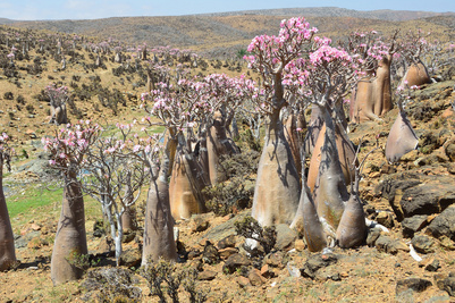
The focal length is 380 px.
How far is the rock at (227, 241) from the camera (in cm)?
599.0
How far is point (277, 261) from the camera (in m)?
5.133
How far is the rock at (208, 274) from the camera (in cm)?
536.3
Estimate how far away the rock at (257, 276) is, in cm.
493.8
